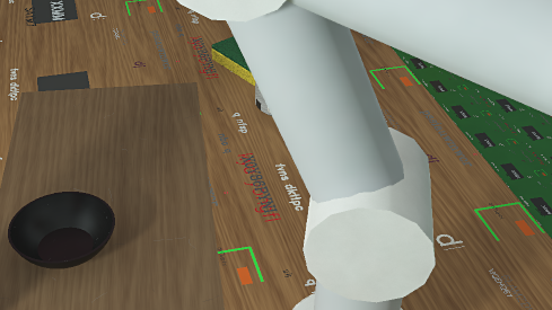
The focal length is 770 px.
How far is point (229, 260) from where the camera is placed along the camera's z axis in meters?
0.880

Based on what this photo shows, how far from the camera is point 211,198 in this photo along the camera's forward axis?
96.6 cm

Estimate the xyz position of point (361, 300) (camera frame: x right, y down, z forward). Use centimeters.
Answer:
(7.1, 12.1, 64.6)

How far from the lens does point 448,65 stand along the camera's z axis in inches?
18.43

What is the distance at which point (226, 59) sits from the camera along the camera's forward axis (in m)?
1.212

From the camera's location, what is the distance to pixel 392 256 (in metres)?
0.613

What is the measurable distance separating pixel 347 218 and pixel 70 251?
40.9cm

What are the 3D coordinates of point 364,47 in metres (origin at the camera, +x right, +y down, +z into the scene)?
(0.144, -0.177, 1.289)

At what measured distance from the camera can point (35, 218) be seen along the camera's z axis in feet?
2.935

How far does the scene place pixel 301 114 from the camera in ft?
1.852

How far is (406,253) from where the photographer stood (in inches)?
23.97
